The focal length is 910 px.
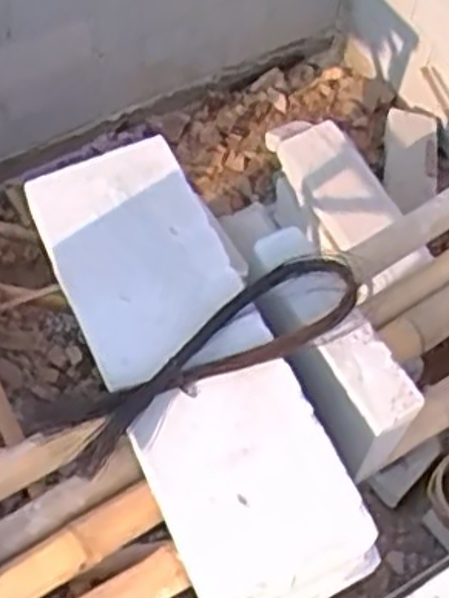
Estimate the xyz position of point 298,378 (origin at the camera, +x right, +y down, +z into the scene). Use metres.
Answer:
(0.091, 0.097, 1.116)

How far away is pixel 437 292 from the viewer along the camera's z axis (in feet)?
4.847

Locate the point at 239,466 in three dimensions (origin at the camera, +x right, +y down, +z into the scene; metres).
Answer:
(0.018, 0.194, 1.059)

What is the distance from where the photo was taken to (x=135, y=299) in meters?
1.155

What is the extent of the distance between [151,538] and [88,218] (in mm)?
447

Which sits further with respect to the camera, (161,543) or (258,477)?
(161,543)

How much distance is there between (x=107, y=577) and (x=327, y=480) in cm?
36.9

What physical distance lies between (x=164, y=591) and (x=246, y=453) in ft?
0.893

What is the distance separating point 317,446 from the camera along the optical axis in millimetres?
1075

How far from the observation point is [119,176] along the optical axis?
49.29 inches

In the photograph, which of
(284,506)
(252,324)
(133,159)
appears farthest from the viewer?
(133,159)

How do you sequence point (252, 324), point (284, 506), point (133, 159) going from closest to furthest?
point (284, 506), point (252, 324), point (133, 159)

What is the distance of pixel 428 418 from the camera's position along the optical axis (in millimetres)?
1367

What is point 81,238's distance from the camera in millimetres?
1220

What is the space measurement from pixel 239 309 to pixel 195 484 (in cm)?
23.0

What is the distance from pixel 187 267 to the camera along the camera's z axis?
118.1 centimetres

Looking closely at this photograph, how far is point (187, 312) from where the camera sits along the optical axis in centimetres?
114.5

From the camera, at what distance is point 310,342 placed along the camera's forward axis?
3.735 ft

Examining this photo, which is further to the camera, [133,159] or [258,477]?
[133,159]

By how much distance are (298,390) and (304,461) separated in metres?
0.088

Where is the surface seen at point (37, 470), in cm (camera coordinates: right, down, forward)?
(-24.7, 22.7, 120.6)

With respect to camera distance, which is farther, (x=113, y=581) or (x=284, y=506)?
(x=113, y=581)

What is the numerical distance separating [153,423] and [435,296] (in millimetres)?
593
